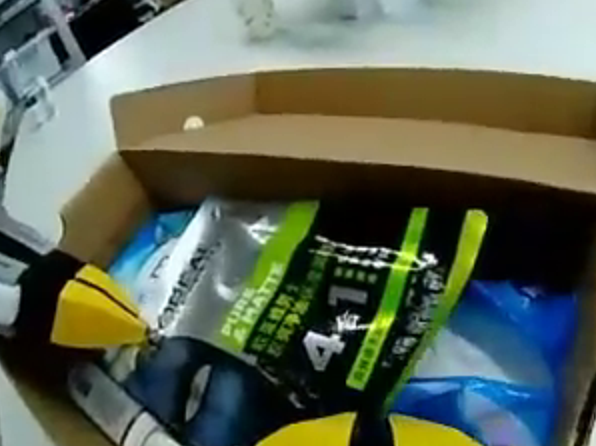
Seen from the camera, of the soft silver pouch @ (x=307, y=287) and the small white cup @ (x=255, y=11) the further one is the small white cup.
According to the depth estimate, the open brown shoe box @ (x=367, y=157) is 17 cm from the camera.
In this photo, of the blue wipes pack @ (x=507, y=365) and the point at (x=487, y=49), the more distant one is the point at (x=487, y=49).
